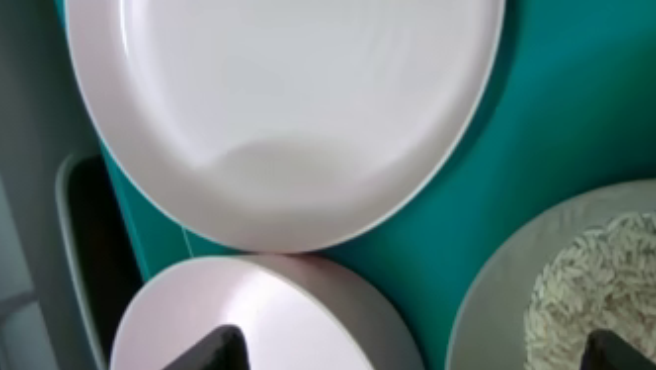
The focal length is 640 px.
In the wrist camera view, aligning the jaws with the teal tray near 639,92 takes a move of 3 inches to the right and 0 inches up.
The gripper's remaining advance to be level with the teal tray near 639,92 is 4 inches.
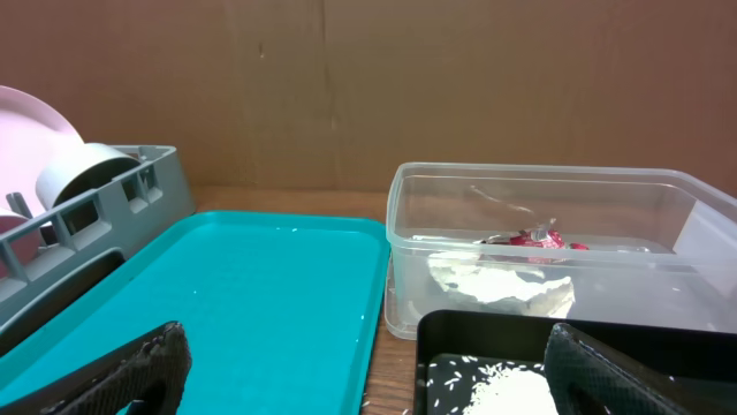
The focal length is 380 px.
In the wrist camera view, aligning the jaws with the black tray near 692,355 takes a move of 10 inches to the right and 6 inches down.
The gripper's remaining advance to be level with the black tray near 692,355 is 5 inches.
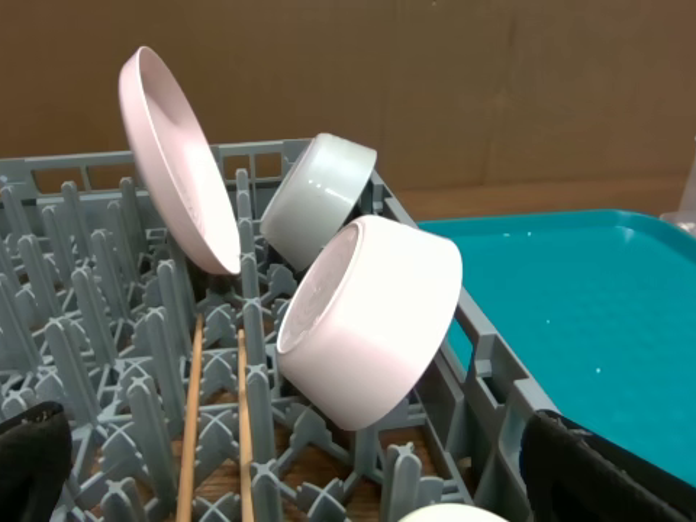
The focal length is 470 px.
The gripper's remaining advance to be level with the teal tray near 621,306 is 10 inches.
